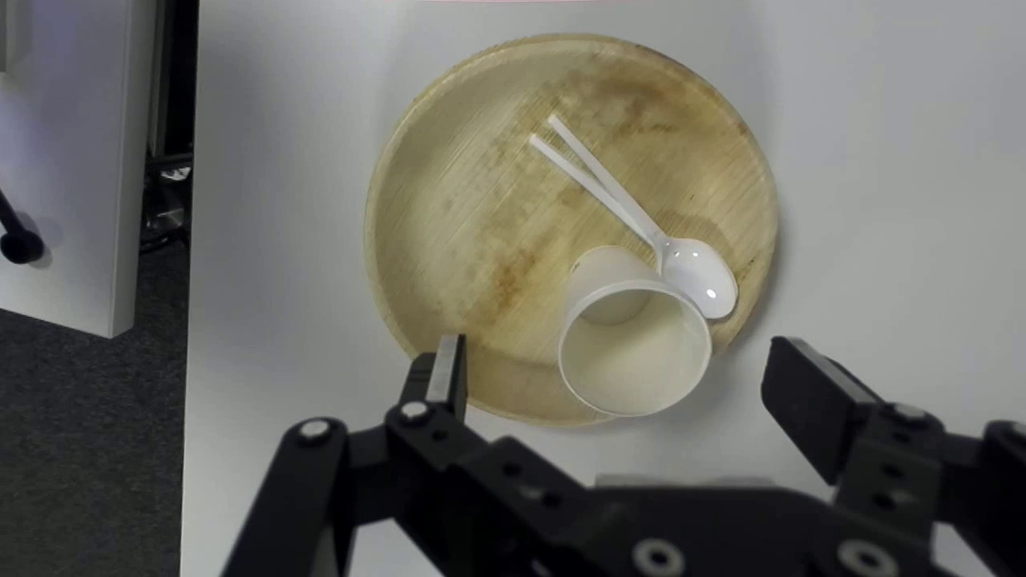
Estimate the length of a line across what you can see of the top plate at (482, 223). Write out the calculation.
Physical span ≈ 24.2 cm
Opposite edges: (390, 327), (739, 117)
Span in the image = √((739 - 390)² + (327 - 117)²) = 407 px
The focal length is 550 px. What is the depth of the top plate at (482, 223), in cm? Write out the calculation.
Distance = focal length × physical span / span in the image = 550 × 24.2 / 407 = 32.7 cm
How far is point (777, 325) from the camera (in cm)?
39.3
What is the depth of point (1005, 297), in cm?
37.6
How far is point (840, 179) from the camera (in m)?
0.358
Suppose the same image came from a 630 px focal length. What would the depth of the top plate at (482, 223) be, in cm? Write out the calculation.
Distance = focal length × physical span / span in the image = 630 × 24.2 / 407 = 37.5 cm
